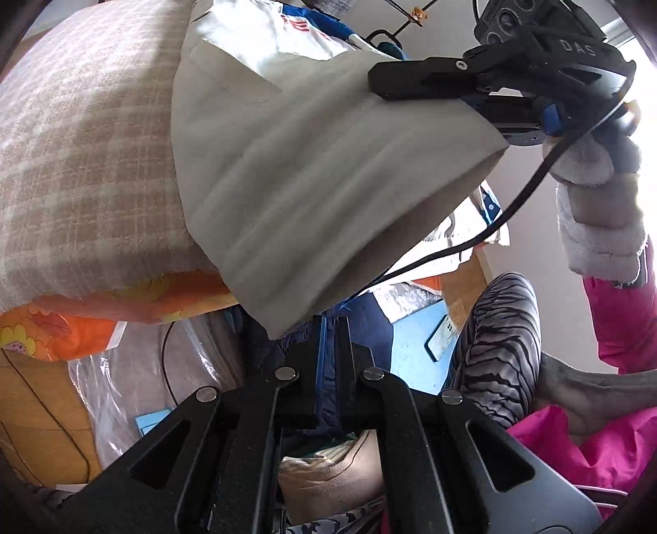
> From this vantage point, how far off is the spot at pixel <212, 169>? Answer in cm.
12.7 cm
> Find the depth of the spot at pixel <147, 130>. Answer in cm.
13.6 cm
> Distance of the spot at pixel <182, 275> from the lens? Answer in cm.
15.6 cm
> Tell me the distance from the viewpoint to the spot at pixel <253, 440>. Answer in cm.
4.9 cm
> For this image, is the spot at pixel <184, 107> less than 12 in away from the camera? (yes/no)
Yes
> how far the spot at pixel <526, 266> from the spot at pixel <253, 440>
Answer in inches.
58.1 in
